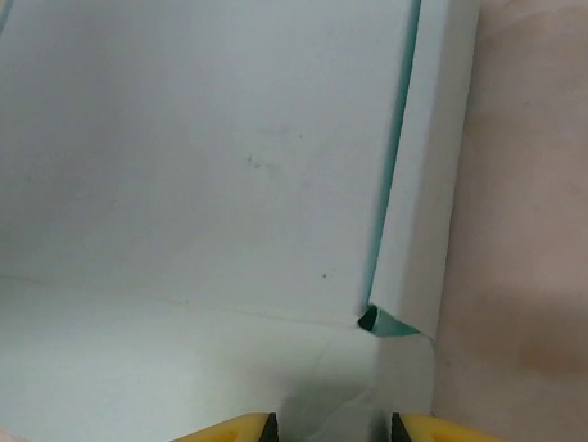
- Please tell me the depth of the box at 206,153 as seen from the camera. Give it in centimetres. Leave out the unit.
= 11.5
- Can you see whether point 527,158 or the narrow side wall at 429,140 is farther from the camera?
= point 527,158
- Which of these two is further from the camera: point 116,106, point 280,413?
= point 116,106
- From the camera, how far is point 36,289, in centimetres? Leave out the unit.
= 12.5
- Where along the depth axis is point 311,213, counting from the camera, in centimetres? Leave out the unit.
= 9.9
